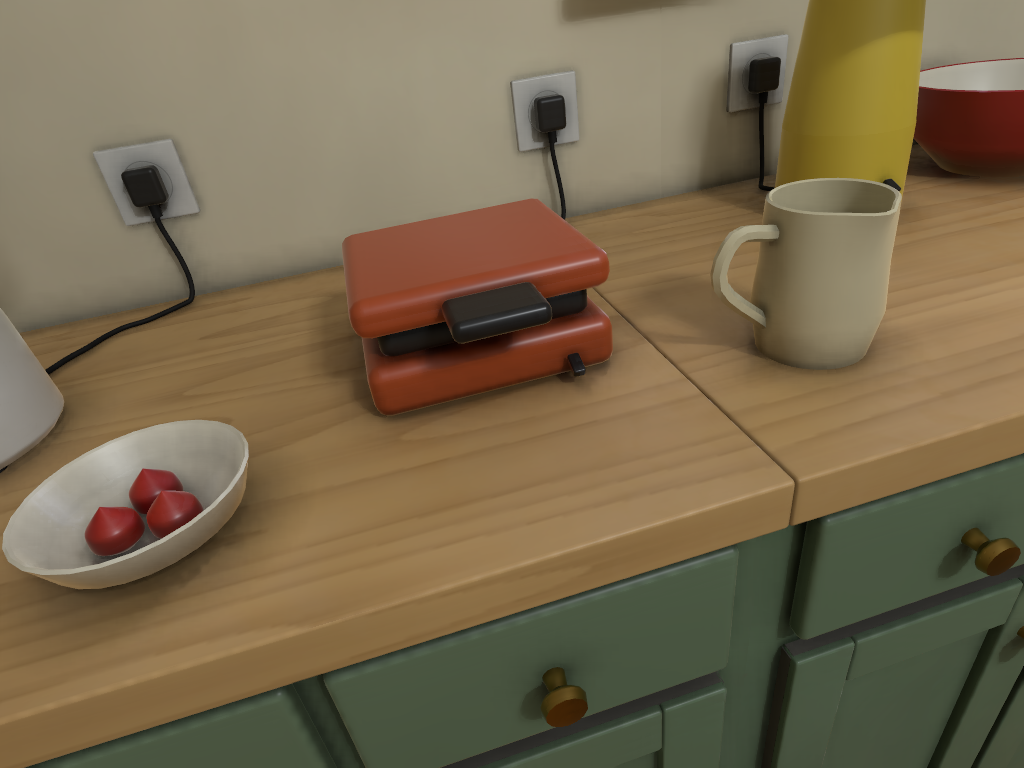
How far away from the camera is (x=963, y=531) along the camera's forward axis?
45.6 centimetres

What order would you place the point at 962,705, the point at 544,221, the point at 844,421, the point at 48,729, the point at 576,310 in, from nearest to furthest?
the point at 48,729 → the point at 844,421 → the point at 576,310 → the point at 544,221 → the point at 962,705

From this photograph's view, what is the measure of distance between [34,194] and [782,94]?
93.8cm

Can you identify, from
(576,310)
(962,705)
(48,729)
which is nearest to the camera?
(48,729)

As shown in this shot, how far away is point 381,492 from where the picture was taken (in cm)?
41.1

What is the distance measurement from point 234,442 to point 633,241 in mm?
516

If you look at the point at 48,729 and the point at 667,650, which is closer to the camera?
the point at 48,729

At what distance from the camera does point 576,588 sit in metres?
0.366

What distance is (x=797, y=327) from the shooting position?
17.78 inches

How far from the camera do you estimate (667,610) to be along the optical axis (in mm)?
407

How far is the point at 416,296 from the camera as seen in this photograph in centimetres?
44.0

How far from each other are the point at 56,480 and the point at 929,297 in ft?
2.274

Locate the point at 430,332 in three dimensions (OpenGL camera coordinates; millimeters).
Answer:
(-62, 39, -469)

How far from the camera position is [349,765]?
1.420ft

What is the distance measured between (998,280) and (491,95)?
1.868 feet

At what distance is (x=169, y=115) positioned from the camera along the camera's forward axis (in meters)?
0.681

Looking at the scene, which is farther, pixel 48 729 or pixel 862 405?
pixel 862 405

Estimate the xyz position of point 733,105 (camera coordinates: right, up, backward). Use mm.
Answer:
(302, 380, -840)

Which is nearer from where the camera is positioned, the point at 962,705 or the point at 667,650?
the point at 667,650

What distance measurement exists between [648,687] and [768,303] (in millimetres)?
297

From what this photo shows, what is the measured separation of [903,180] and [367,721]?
0.754 m

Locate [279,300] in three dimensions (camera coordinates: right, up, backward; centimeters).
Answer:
(-27.5, 9.9, -72.9)

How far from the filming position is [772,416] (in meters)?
0.427
